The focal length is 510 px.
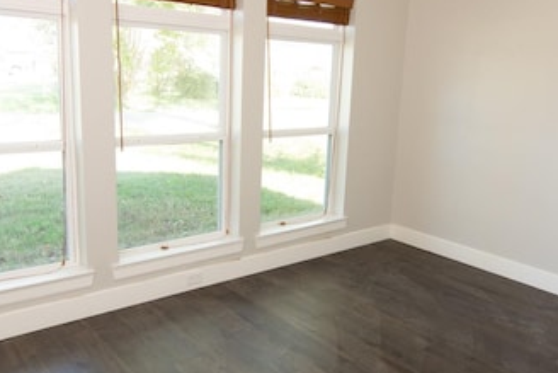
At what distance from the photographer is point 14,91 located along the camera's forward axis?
2.71 metres

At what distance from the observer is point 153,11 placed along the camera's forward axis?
2997 millimetres

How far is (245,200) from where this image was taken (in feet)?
11.9

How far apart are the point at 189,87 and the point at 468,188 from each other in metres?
2.34

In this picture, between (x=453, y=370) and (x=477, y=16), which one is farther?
(x=477, y=16)

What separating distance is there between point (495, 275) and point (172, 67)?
2.85 metres

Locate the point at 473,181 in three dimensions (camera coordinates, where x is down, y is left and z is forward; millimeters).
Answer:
(-45, -1569, 4039)

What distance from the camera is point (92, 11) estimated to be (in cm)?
274

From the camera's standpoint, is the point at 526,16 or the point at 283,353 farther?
the point at 526,16

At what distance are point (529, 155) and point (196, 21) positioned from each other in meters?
2.55

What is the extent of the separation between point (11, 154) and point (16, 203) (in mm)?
283

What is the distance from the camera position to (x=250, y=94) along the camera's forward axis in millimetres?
3483

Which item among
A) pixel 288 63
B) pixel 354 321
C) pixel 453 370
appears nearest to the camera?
pixel 453 370

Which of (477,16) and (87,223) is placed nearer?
(87,223)

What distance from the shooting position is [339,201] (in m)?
4.31

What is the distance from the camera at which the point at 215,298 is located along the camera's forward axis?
3.35m

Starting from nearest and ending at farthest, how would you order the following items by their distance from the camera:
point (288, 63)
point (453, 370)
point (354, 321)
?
point (453, 370)
point (354, 321)
point (288, 63)

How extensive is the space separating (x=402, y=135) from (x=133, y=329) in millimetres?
2798

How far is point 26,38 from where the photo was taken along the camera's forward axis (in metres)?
2.70

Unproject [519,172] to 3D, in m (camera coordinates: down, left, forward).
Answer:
(-0.11, -1.81, 3.75)

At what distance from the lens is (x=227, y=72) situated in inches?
135

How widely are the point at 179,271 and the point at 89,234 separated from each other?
669mm

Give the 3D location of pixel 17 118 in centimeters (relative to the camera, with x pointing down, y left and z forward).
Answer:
(-37, 139, 275)
